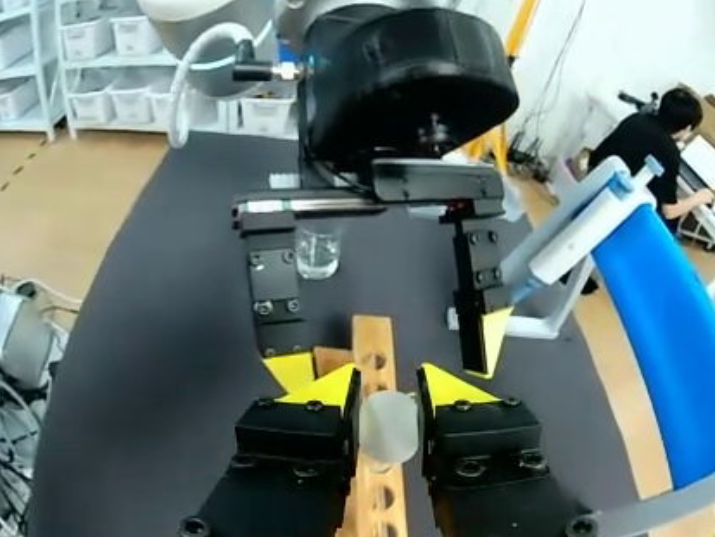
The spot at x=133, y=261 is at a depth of 42.4 centimeters.
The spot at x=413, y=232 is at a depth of 56.0 centimeters.
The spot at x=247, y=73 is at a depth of 15.0 centimeters.
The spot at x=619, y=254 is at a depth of 23.8 centimeters.
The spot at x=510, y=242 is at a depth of 58.2 centimeters.
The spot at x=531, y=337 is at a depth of 45.3 centimeters.
